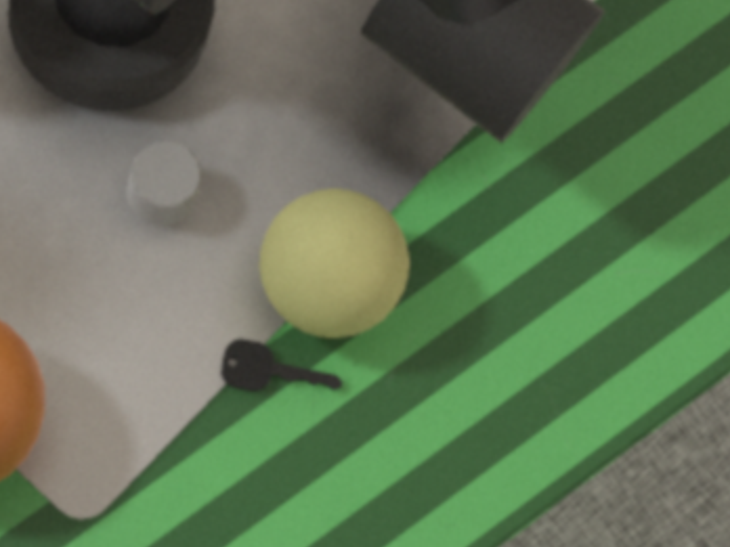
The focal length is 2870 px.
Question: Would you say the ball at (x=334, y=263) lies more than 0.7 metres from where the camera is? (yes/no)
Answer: yes

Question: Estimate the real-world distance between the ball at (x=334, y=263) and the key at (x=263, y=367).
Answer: Estimated: 0.07 metres.

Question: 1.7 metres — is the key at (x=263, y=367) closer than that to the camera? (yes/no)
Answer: yes

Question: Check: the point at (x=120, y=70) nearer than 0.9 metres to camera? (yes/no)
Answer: no

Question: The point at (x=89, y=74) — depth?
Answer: I'd say 1.30 metres.

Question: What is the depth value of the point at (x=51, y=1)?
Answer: Looks like 1.30 metres.

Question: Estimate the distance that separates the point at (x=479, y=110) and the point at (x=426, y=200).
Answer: About 0.11 metres apart.

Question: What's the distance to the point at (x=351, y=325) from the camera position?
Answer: It's 1.27 metres away.

